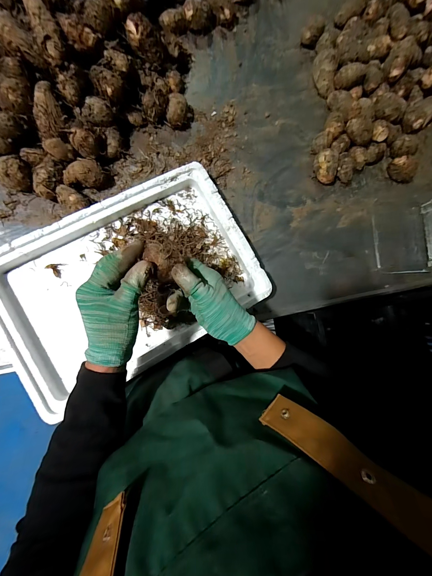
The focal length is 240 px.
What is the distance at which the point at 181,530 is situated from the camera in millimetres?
159

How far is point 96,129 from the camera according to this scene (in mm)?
433

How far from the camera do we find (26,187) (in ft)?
1.424

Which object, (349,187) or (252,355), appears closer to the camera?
(252,355)

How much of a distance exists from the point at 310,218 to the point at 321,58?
0.356 meters

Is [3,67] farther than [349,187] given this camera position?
No

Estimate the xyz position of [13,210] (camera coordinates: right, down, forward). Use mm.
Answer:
(-386, -149, 454)

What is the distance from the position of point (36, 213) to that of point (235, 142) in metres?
0.430

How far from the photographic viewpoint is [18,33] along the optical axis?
1.172ft

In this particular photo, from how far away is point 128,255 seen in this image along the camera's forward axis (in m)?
0.269

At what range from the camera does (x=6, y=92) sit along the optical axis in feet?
1.217

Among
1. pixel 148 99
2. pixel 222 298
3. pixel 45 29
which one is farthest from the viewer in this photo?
pixel 148 99

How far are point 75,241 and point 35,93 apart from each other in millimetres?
241

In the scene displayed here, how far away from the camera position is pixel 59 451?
261 mm

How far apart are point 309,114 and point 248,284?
43.6 cm

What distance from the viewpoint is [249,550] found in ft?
0.465

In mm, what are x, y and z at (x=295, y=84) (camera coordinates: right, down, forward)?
(187, -479, 574)

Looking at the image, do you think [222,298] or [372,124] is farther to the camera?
[372,124]

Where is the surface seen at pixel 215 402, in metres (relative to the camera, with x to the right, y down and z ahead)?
(-0.001, 0.125, 0.263)

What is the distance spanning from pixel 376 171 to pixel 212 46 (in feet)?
1.577

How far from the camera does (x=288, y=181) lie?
1.798 ft

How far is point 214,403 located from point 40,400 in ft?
1.031

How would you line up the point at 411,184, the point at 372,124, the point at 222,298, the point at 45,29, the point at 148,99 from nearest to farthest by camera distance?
the point at 222,298, the point at 45,29, the point at 148,99, the point at 372,124, the point at 411,184
